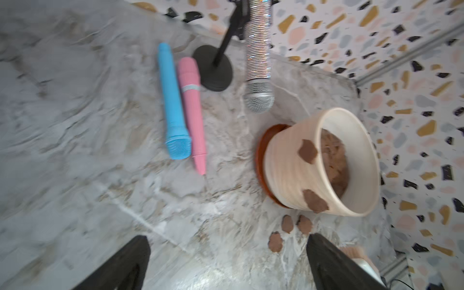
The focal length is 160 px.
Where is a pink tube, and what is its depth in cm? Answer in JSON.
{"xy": [187, 68], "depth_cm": 34.0}
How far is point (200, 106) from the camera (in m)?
0.349
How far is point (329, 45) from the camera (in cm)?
56.5
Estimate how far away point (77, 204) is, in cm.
25.5
